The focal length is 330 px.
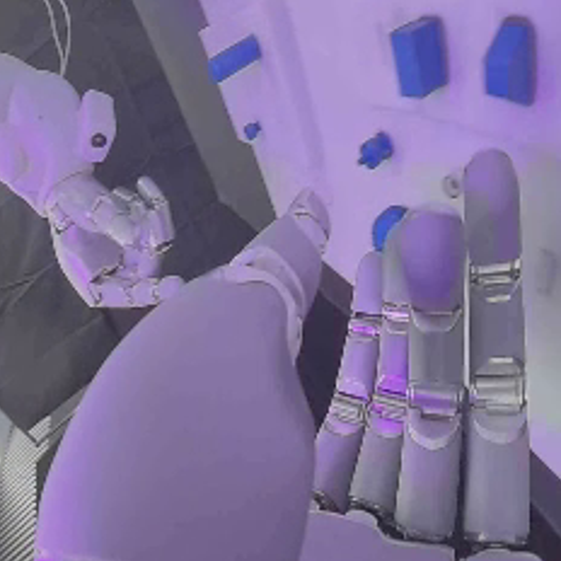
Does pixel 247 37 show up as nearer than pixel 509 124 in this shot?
No

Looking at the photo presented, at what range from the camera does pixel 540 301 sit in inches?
5.15

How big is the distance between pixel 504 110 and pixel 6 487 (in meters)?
1.811

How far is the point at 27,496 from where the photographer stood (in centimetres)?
96.3

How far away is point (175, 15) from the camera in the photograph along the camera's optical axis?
1.410 ft

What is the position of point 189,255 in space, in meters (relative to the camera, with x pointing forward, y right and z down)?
(1.293, -0.362, -0.084)

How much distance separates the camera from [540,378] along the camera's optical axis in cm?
15.0

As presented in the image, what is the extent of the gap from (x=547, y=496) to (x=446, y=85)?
233 mm

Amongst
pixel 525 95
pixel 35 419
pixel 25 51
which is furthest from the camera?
pixel 35 419

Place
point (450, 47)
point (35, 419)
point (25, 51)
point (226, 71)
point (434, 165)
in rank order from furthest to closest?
point (35, 419)
point (25, 51)
point (226, 71)
point (434, 165)
point (450, 47)

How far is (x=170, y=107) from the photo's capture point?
1161 mm

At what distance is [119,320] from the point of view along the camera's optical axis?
1.194 m

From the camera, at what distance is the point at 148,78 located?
1.158m

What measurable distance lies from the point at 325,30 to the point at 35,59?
4.143 ft

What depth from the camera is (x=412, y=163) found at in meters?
0.173

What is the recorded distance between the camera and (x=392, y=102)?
153 mm

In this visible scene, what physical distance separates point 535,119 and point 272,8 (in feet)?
0.607

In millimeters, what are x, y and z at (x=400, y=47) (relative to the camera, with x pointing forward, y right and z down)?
(110, 45, -72)

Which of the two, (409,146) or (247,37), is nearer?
(409,146)

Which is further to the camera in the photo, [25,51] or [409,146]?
[25,51]

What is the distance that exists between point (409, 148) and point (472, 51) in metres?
0.069

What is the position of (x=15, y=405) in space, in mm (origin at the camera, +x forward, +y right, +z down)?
(1060, -1097, 385)

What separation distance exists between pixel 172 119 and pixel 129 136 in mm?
169
